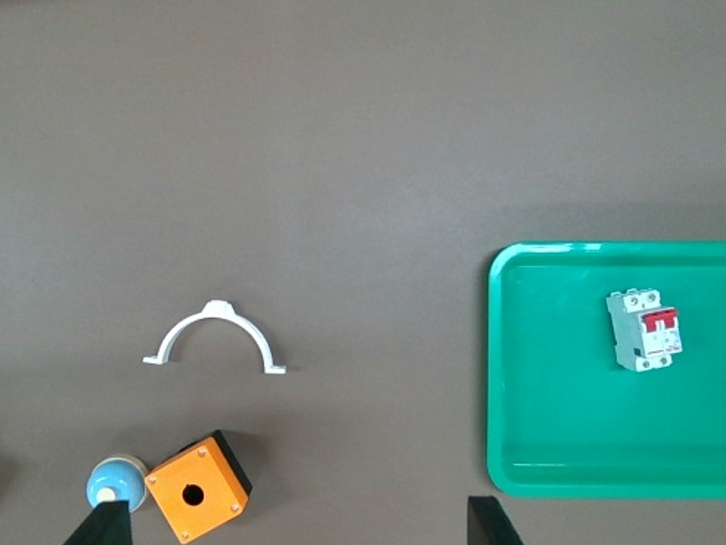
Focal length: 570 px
> Teleop here, how wide is the white circuit breaker so I can set the jaws?
6.1 centimeters or so.
> If you stretched a string from the green tray at (709,424) straight to the white clip at (217,309), how long would it be?
Just about 53.8 centimeters.
> Need depth of the green tray from the camera.
It's 60.4 centimeters away.
